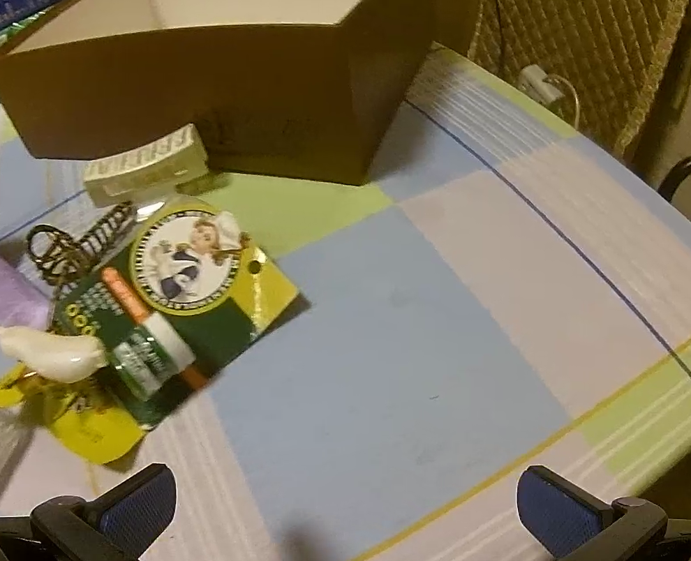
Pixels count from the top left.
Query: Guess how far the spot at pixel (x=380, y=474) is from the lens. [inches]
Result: Around 8.7 inches.
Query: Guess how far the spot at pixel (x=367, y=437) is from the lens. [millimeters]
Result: It's 233 millimeters away.
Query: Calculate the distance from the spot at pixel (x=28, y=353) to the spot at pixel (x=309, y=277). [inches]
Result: Best guess: 6.5 inches.
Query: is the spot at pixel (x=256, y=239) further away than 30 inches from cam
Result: No
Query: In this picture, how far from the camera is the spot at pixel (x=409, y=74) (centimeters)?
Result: Maybe 41.0 centimeters.
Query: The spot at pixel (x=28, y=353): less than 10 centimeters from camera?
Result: No
